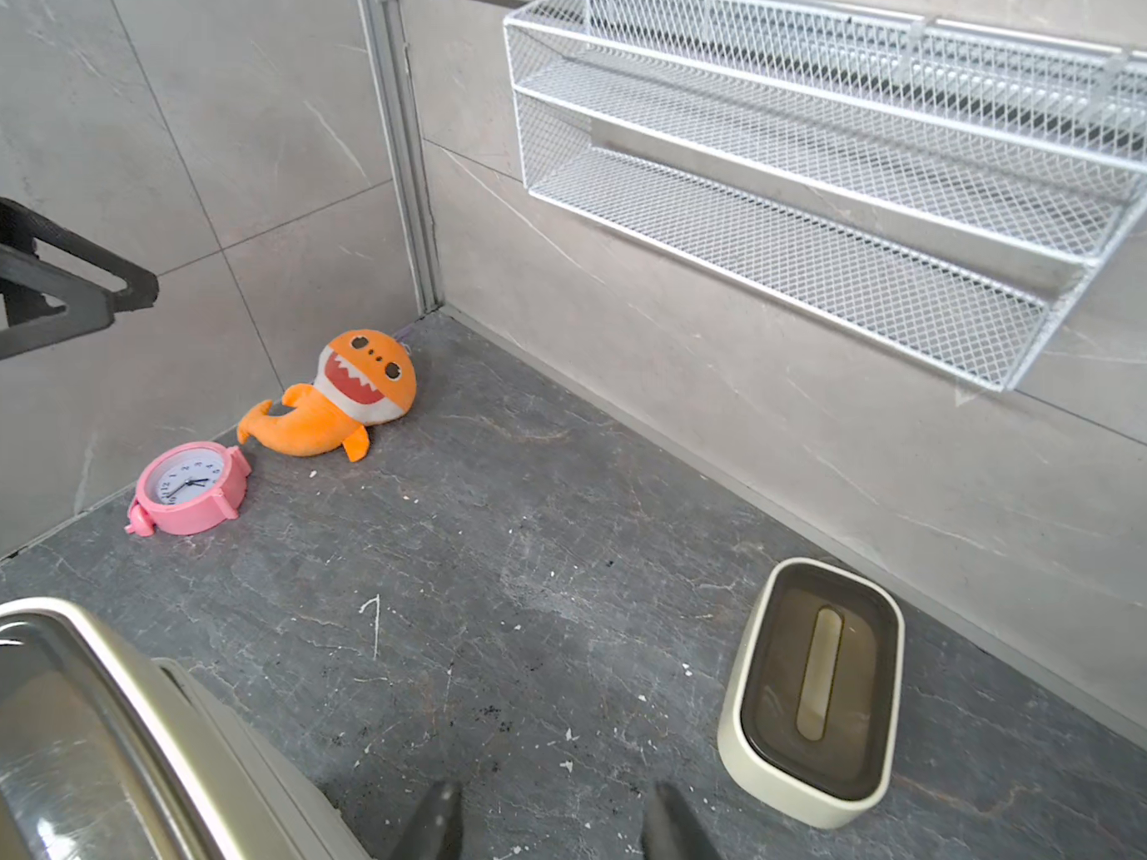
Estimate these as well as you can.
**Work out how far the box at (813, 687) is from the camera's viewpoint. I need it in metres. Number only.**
0.465

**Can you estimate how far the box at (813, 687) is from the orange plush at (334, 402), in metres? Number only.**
0.592

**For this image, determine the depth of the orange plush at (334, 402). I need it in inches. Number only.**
27.1

